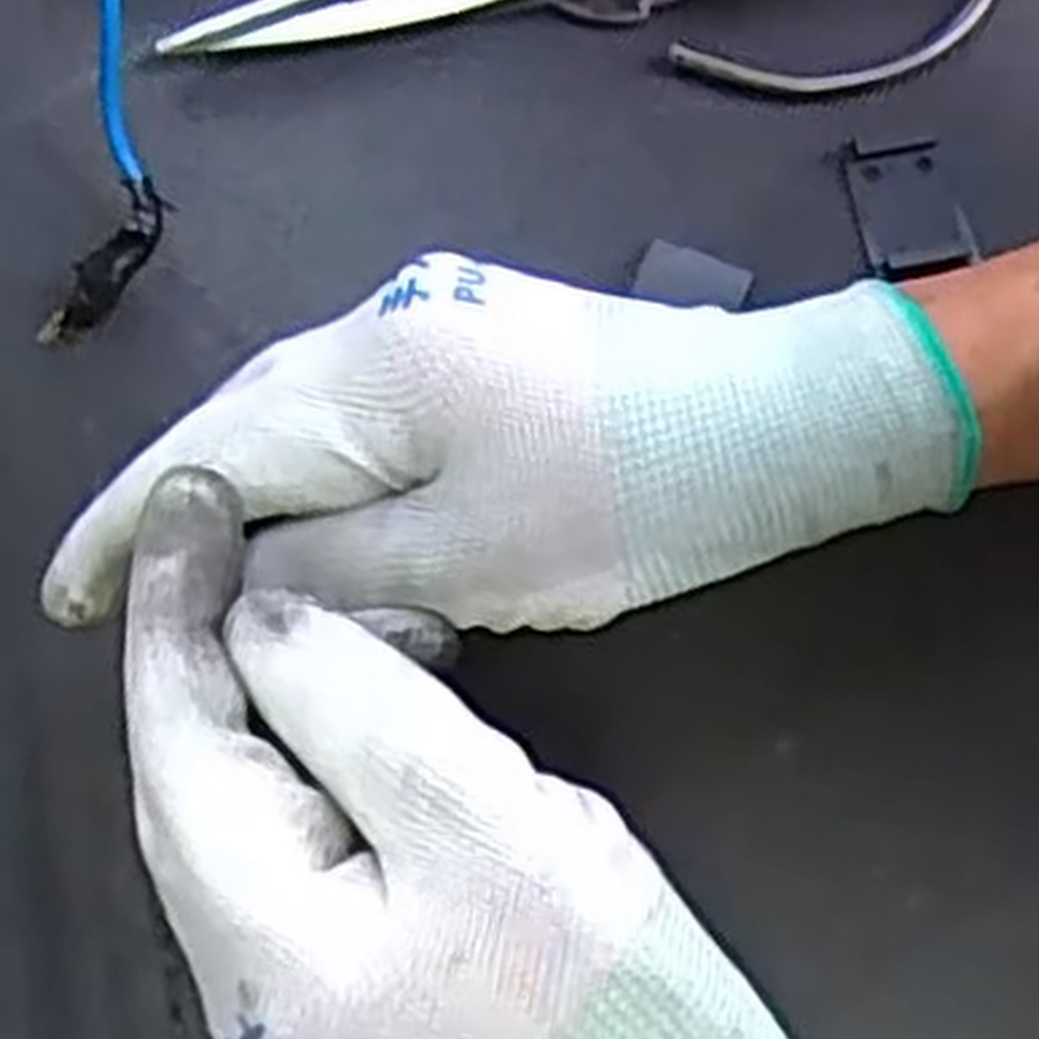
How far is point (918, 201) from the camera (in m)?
0.39
